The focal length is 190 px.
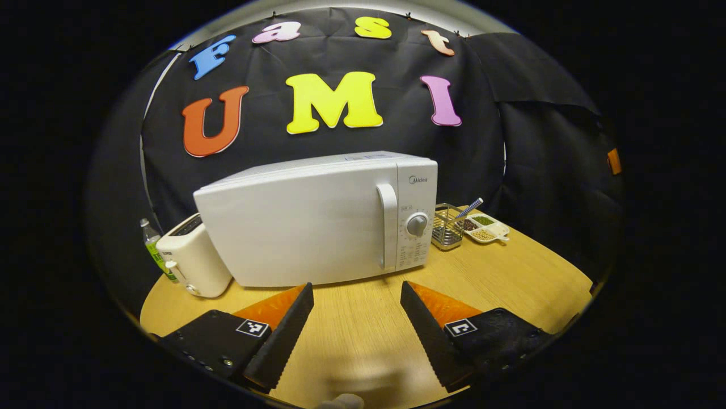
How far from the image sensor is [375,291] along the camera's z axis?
310 mm

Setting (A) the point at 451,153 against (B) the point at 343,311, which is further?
(A) the point at 451,153

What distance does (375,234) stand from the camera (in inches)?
11.38

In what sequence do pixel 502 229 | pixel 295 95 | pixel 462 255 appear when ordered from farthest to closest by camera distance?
pixel 295 95
pixel 502 229
pixel 462 255

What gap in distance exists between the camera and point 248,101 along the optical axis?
1.438 ft

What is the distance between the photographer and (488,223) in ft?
1.55

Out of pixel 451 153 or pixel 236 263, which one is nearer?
pixel 236 263

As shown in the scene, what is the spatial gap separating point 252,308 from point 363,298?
0.816 ft

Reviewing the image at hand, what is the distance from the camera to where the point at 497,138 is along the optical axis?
2.376 feet

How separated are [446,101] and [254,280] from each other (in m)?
0.96

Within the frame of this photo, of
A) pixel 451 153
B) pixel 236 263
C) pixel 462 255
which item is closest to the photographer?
pixel 236 263

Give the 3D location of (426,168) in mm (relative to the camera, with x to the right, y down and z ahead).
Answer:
(100, -68, 264)

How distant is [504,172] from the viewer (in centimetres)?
79.0

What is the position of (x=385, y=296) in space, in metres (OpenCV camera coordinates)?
(0.043, 0.185, 0.296)

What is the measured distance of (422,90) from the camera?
582 mm

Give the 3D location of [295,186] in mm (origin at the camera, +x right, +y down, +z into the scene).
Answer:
(-87, -32, 225)

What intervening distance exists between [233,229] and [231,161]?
417mm

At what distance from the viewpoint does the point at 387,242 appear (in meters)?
0.30

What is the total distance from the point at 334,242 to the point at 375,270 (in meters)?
0.12

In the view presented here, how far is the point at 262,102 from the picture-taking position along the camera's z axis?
46.1 centimetres

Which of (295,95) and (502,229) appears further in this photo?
(295,95)

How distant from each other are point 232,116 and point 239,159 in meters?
0.19

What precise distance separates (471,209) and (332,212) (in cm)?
31.2
